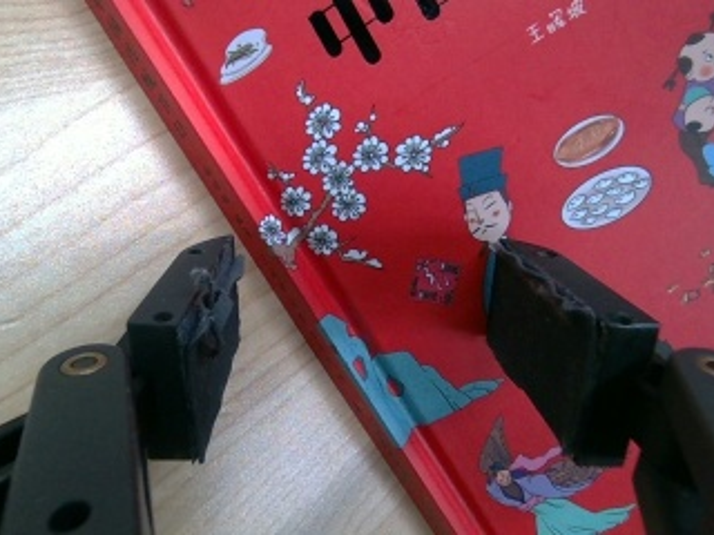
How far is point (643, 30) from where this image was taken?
8.9 centimetres

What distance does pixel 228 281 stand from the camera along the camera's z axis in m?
0.084

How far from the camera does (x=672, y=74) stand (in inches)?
3.57

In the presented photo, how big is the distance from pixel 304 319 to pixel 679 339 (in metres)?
0.078

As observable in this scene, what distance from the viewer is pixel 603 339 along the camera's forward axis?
0.067 meters

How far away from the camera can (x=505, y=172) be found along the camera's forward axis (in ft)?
0.311

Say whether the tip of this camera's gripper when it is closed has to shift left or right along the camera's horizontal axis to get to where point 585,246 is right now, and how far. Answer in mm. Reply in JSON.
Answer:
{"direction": "right", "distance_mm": 44}

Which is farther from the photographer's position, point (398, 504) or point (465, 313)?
point (398, 504)

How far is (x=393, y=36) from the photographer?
3.49 inches

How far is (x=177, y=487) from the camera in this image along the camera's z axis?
9.4cm

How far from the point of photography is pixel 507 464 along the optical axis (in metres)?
0.107

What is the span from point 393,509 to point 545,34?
0.369 ft

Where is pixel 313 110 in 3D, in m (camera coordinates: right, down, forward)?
(-0.008, -0.030, 0.091)

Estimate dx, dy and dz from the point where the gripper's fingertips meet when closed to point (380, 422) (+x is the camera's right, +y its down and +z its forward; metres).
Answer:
(0.005, 0.036, 0.006)

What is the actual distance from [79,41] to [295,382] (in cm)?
8.7

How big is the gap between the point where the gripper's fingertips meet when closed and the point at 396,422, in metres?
0.038

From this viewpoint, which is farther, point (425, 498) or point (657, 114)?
point (425, 498)

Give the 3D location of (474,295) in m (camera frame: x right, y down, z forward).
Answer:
(0.023, 0.006, 0.100)

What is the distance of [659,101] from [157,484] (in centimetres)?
11.9

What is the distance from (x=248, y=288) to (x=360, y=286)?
0.025m

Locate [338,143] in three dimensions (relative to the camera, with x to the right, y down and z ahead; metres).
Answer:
(-0.004, -0.024, 0.093)

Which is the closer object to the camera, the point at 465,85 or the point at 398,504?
the point at 465,85

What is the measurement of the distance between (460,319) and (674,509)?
4.7cm

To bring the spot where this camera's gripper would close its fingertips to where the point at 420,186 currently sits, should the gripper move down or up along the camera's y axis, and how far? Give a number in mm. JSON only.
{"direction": "up", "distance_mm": 18}

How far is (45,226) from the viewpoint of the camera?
8.6 centimetres
